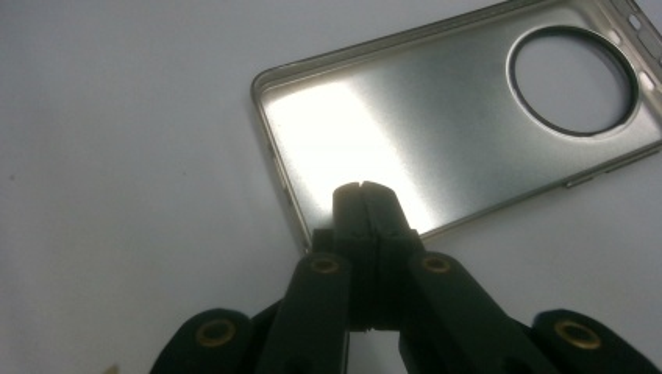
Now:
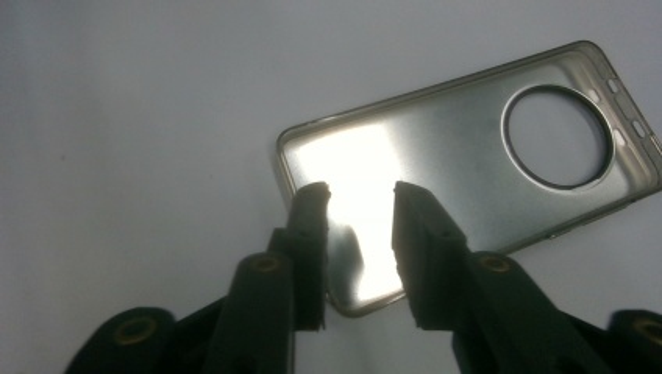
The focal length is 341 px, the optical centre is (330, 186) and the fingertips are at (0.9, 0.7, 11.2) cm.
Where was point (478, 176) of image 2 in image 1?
[481, 124]
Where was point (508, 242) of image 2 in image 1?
[519, 192]
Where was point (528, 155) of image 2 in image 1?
[539, 100]
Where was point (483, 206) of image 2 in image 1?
[488, 155]
